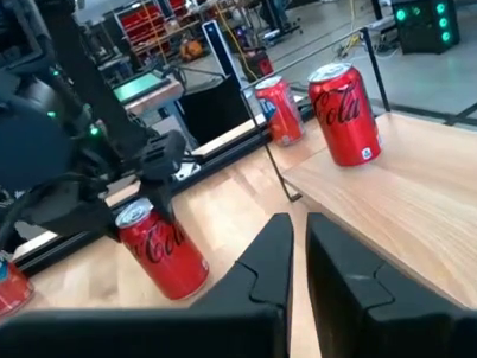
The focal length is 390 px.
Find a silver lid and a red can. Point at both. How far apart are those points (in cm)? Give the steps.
Silver lid: pixel (331, 70), depth ~ 45.9 cm
Red can: pixel (339, 100), depth ~ 45.0 cm
Offset across the image ~ 3.8 cm
Depth offset = 45.9 - 45.0 = 0.9 cm
Total distance = sqrt(offset across the image**2 + depth offset**2) = sqrt(3.8**2 + 0.9**2) = 3.9 cm
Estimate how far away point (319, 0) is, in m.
5.28
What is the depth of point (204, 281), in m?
0.47
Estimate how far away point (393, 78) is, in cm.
346.5
